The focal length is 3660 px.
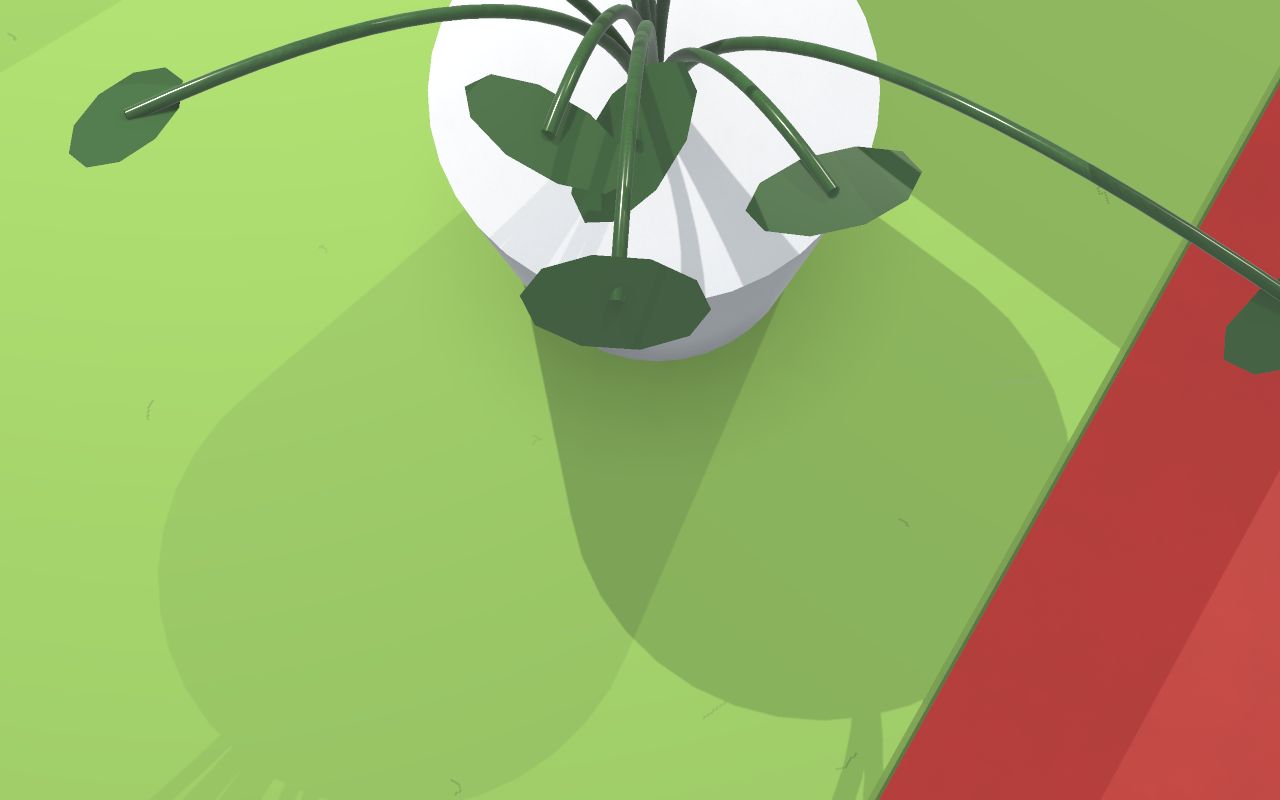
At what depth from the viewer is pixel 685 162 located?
1.103 m

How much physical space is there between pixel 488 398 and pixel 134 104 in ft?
0.929

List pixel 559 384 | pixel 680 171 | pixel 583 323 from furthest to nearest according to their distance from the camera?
pixel 559 384
pixel 680 171
pixel 583 323

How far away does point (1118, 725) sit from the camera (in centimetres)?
212.1

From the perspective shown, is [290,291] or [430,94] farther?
[290,291]

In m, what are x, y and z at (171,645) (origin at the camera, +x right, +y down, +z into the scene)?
(-0.152, 0.080, 1.189)

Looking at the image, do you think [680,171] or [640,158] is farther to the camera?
[680,171]

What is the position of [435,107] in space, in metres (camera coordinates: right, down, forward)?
(-0.062, -0.089, 1.109)

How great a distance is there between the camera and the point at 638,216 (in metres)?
1.098

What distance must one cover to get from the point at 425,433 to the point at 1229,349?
36.7 cm

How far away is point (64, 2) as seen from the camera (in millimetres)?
1254

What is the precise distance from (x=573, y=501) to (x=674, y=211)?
0.140 metres

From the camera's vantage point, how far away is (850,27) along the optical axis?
1.115 meters

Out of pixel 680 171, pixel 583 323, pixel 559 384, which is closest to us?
pixel 583 323

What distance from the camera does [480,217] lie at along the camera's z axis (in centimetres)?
109.9

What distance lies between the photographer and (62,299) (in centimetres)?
122.4

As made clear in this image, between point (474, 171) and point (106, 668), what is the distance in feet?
0.709

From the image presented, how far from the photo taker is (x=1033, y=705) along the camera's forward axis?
2.125 metres

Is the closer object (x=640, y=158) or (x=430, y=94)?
(x=640, y=158)

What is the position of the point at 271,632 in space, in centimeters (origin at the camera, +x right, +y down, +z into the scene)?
(-12.0, 7.6, 119.0)

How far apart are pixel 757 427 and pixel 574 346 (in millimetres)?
67

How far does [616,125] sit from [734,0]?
0.173 metres

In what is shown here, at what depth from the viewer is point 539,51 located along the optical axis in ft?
3.655
